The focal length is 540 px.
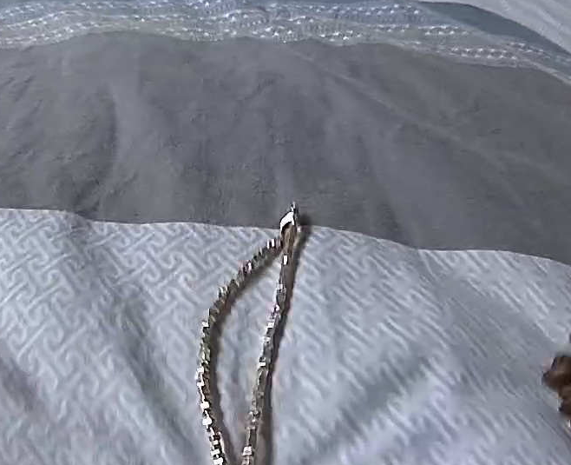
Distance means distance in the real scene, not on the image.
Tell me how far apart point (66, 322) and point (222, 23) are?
0.703 feet

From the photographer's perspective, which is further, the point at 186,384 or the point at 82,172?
the point at 82,172

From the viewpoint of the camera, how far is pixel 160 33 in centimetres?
27.5

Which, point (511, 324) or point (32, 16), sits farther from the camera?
point (32, 16)

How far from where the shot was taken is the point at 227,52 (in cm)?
26.2

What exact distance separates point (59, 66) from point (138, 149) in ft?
0.297

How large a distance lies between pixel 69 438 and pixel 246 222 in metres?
0.087

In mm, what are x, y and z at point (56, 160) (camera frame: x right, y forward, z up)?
(-83, 186, 30)

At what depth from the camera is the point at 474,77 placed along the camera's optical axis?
0.277 m

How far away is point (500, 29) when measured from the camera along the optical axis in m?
0.363

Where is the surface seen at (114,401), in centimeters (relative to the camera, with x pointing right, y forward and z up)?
(-4.1, 11.9, -3.9)

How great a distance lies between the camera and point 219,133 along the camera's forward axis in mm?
207

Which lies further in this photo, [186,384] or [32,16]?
[32,16]

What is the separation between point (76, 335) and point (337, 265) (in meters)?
0.078

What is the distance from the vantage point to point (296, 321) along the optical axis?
0.143m

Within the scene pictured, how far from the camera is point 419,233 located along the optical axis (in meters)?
0.178

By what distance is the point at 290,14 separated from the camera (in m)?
0.309

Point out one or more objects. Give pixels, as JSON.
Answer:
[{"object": "silver chain necklace", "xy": [255, 344]}]
